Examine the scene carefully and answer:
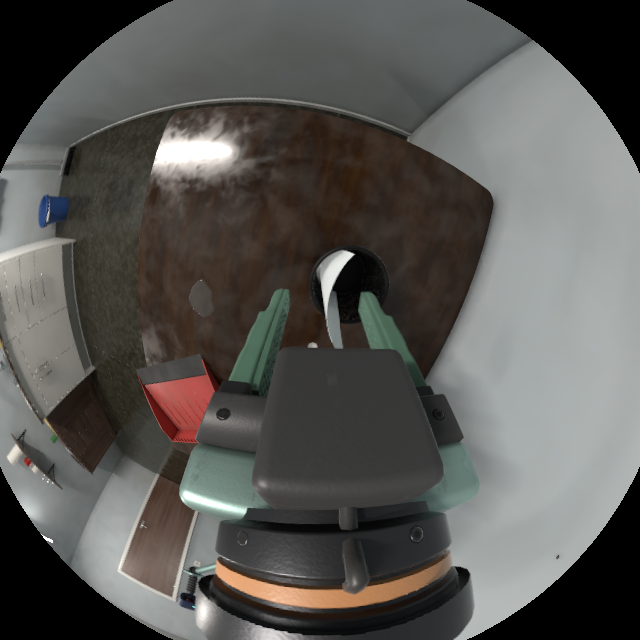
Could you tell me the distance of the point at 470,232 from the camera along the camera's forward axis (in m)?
0.276

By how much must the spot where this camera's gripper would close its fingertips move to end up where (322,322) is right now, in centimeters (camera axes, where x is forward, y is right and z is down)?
(16.9, 0.0, 2.0)

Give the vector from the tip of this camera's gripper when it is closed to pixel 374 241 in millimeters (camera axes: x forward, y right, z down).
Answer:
(121, 76, -99)

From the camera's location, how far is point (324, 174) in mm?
250

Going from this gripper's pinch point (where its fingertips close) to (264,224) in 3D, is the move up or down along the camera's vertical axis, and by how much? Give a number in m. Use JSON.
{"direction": "up", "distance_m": 0.122}

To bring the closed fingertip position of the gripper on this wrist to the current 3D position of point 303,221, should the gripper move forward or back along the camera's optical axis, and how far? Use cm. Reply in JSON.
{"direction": "forward", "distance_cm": 11.0}

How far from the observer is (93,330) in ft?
3.587

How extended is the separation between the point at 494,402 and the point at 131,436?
3.386 meters

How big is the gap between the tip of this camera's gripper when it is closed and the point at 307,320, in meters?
0.170

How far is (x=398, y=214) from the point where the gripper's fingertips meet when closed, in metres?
0.207

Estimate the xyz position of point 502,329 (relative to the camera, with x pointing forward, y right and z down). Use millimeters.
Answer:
(229, 266, 14)

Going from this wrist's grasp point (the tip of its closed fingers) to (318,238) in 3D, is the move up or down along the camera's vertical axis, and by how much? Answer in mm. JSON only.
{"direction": "up", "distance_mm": 100}

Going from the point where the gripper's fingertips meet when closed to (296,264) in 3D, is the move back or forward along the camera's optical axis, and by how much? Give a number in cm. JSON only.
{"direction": "forward", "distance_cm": 13.4}

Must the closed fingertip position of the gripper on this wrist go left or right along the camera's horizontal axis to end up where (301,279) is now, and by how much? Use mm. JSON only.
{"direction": "left", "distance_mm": 31}

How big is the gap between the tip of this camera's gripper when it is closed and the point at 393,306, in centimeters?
19.7

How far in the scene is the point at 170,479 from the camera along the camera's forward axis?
6.963ft

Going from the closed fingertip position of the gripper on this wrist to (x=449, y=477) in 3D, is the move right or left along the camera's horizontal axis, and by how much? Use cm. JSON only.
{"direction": "right", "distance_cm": 3.0}

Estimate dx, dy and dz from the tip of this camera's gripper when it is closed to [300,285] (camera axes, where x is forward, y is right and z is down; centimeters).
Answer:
(14.6, -3.3, -3.6)

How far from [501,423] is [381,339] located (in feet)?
0.834

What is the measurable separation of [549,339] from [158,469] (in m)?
4.048
